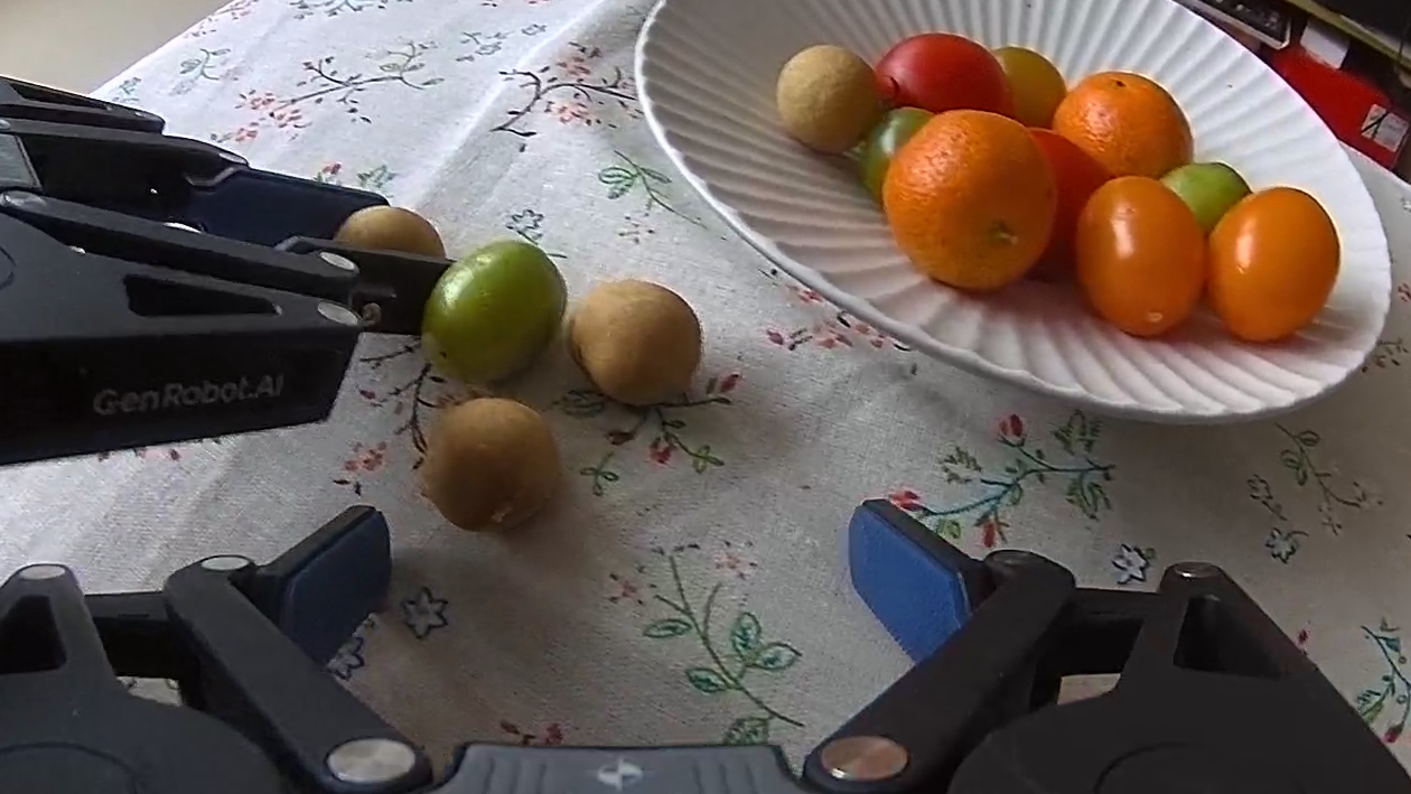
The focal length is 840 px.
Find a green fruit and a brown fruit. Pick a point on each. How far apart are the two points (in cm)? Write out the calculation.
Green fruit: at (495, 313), depth ≈ 16.8 cm
Brown fruit: at (632, 333), depth ≈ 16.3 cm
Gap in the image plane ≈ 2.8 cm
Depth gap = 16.8 - 16.3 = 0.5 cm
Total distance = sqrt(gap in the image plane^2 + depth gap^2) = sqrt(2.8^2 + 0.5^2) = 2.8 cm
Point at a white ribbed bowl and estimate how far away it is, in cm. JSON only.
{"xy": [712, 49], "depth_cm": 20.9}
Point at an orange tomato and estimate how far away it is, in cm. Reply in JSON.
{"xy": [1272, 252], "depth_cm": 12.8}
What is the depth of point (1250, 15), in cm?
77.3
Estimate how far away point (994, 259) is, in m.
0.149
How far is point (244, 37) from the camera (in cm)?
30.1
